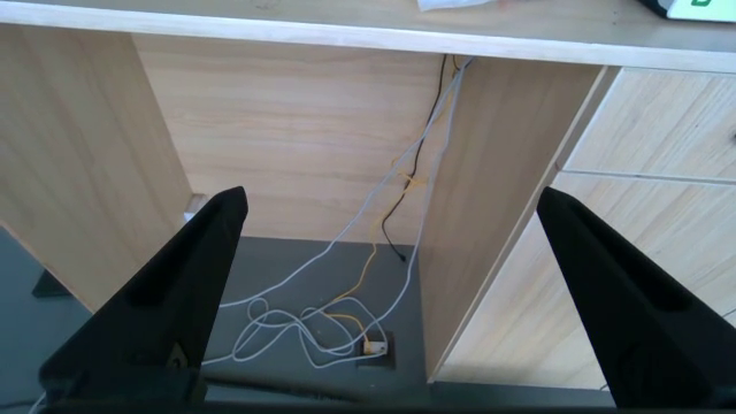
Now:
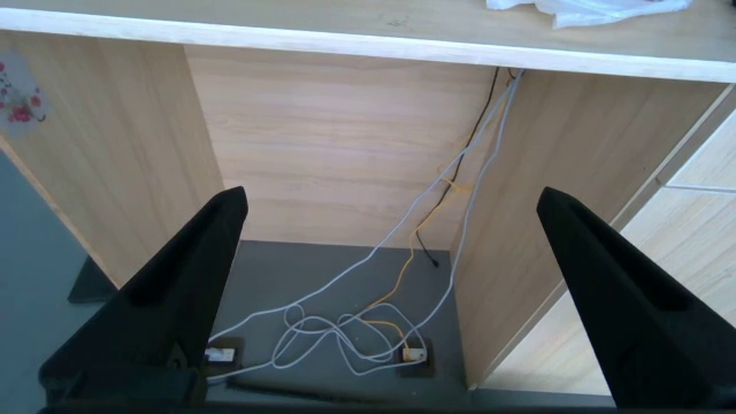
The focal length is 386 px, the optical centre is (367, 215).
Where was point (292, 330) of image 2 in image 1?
[255, 324]
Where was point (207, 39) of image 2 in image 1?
[72, 22]
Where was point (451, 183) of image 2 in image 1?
[409, 176]
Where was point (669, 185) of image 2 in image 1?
[566, 170]
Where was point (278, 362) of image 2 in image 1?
[239, 355]
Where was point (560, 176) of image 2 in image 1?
[492, 166]
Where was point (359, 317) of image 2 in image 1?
[322, 311]
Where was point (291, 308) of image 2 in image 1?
[255, 302]
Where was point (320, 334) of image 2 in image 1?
[282, 327]
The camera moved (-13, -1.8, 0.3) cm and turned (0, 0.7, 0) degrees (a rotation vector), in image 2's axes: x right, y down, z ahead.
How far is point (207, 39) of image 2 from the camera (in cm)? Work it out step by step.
In image 1: (72, 22)
Lens distortion: small
Corrected for the turn = (72, 22) rotated by (0, -0.7, 0) degrees = (64, 20)
Disparity in x = 64 - 207 = -143 px
Pixels from centre = 64 - 367 = -303 px
Depth = (focal length · move right - pixels from centre · move ahead) / disparity = (386 · (-13) - (-303) · 0.3) / (-143) = (-5018 - (-90.9)) / (-143) = -4927.1 / (-143) = 34.5 cm
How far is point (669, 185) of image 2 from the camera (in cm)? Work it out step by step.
In image 1: (566, 170)
Lens distortion: small
Corrected for the turn = (566, 170) rotated by (0, -0.7, 0) degrees = (560, 170)
Disparity in x = 560 - 669 = -109 px
Pixels from centre = 560 - 367 = 193 px
Depth = (focal length · move right - pixels from centre · move ahead) / disparity = (386 · (-13) - 193 · 0.3) / (-109) = (-5018 - 57.9) / (-109) = -5075.9 / (-109) = 46.6 cm
